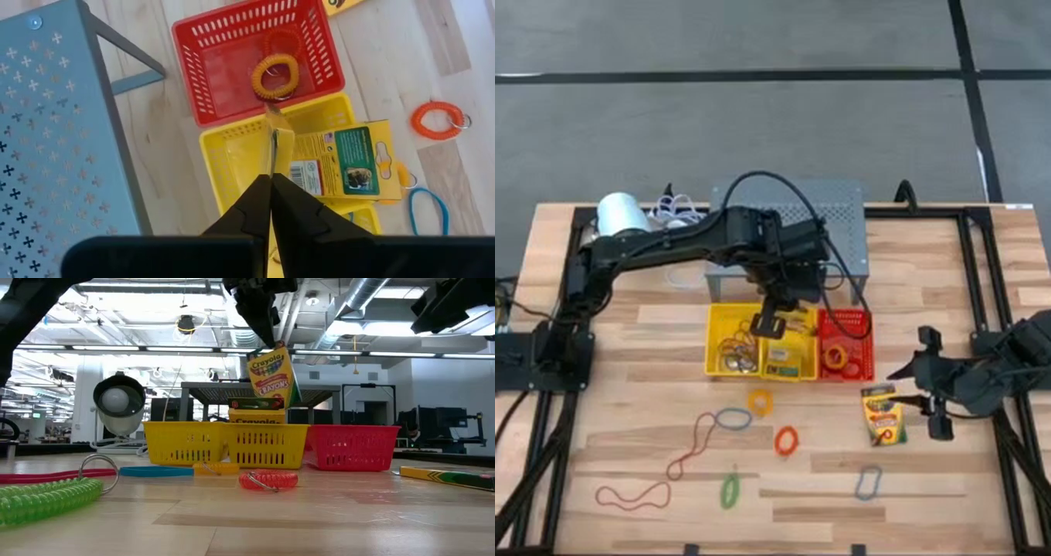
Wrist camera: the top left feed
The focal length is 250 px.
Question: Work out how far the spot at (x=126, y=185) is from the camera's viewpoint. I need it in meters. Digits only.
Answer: 0.16

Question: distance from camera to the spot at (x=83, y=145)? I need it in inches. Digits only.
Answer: 6

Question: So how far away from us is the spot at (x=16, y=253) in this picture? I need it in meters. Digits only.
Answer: 0.16

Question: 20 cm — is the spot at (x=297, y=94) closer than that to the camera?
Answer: no

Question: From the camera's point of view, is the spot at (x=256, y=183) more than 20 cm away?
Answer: no

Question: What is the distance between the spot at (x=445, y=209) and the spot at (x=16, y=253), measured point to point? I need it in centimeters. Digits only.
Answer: 40

